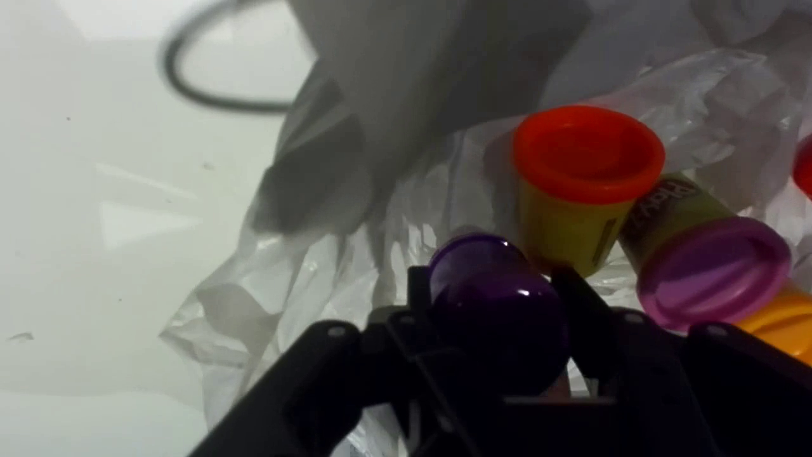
How wide is the red-lidded tub, so I know how far to open the claw in inches? Tell me briefly.
Around 1.6 inches, I'd say.
How much distance separates the camera from the red-lidded tub in inches? Answer in a sentence.
It's 5.7 inches away.
From this vantage point, how far off is the glossy purple container in inches? Answer in a sentence.
I'd estimate 5.5 inches.
What's the distance between the red-lidded tub at [587, 190] and the glossy purple container at [502, 317] in inches? Tell me briefly.
1.9 inches
